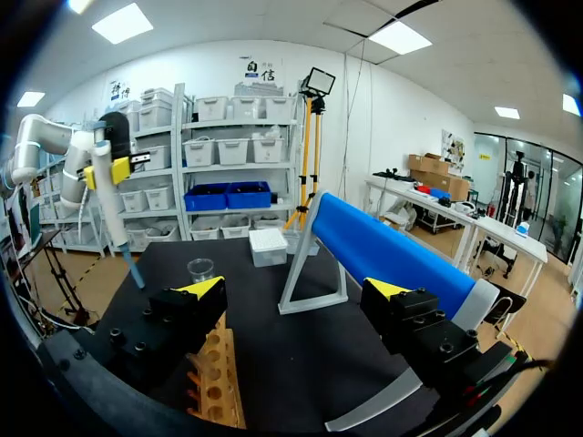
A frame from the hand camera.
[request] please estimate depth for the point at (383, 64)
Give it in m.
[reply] The estimated depth of the point at (383, 64) from the camera is 2.092 meters.
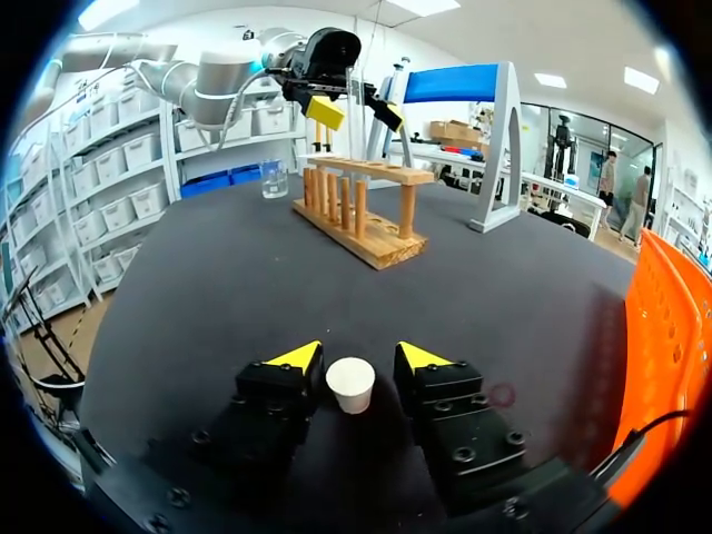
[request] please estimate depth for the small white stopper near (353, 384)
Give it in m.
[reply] The estimated depth of the small white stopper near (353, 384) from the camera is 0.085 meters.
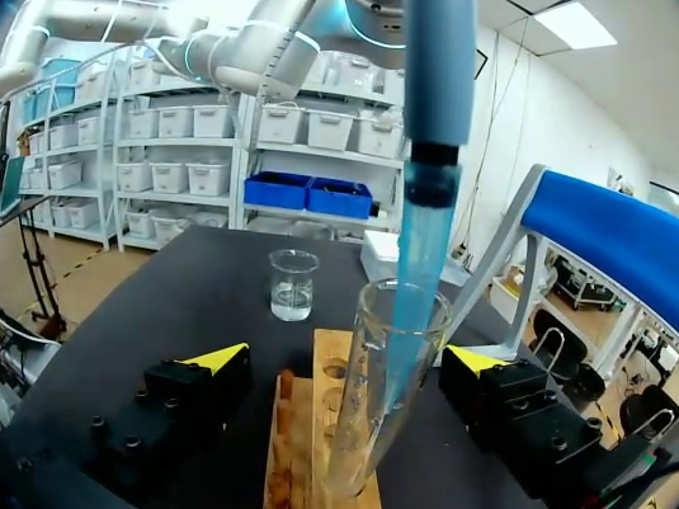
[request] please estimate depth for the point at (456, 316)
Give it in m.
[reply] The estimated depth of the point at (456, 316) from the camera is 0.283 meters.
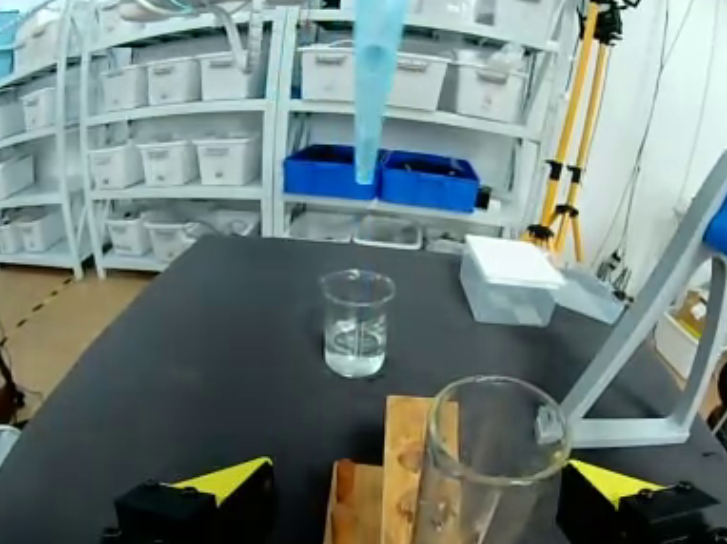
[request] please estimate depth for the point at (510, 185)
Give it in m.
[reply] The estimated depth of the point at (510, 185) from the camera is 2.124 meters.
